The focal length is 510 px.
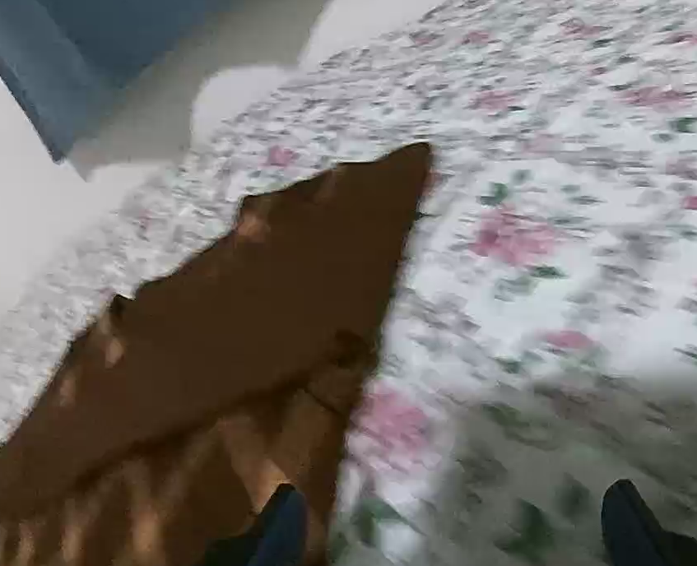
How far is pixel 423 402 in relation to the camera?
0.175 meters

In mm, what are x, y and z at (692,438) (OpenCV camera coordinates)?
(89, 39, 106)

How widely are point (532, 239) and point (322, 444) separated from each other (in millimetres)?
118

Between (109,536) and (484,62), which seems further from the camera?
(484,62)

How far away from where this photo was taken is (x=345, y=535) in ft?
0.502

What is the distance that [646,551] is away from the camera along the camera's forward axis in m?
0.069

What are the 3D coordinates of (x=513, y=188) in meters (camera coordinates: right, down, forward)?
(0.078, -0.047, 0.235)

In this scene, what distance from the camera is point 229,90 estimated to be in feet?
2.484

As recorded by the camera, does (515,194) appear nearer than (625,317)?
No

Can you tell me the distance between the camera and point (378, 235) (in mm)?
257

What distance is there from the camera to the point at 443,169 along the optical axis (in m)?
0.290

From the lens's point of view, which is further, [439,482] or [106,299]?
[106,299]

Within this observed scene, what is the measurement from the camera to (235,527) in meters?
0.175

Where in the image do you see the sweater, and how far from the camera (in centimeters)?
[225, 354], 27.4 centimeters

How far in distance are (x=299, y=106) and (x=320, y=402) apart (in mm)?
484

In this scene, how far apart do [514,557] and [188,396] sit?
206 millimetres

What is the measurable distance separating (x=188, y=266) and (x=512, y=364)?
0.339m

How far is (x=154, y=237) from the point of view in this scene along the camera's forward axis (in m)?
0.599
